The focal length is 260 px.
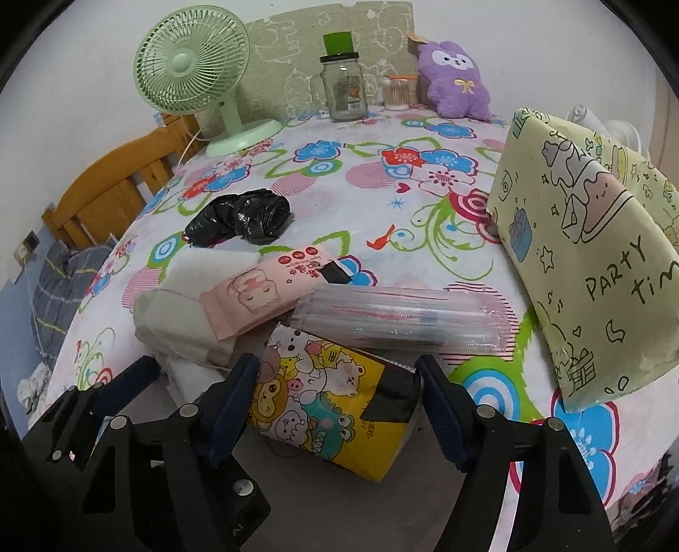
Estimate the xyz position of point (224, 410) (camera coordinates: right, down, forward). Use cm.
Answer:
(-3.7, 3.9, 7.3)

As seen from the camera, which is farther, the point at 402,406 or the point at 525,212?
the point at 525,212

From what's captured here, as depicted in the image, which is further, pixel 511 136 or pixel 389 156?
pixel 389 156

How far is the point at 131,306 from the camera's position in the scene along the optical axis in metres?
0.192

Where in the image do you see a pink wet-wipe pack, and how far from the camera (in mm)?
(263,292), 149 mm

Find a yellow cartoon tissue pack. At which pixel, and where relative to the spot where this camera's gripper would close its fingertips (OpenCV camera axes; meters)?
[322,403], offset (-0.007, 0.007, -0.033)

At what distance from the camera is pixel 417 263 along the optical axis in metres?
0.169

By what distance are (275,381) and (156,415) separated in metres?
0.099

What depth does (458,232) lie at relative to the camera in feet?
0.595

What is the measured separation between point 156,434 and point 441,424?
0.312ft

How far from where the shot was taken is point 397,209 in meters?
0.208

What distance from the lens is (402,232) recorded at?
19.0cm

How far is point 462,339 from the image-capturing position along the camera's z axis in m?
0.117

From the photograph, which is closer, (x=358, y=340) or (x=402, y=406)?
(x=402, y=406)

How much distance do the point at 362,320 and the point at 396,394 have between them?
42 mm

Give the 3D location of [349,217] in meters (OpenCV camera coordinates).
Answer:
(0.010, -0.061, 0.211)

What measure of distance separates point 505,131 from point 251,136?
1.537 ft

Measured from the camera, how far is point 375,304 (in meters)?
0.128

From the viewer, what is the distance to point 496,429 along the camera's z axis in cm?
6.0

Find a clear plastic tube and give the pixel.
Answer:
(403, 319)
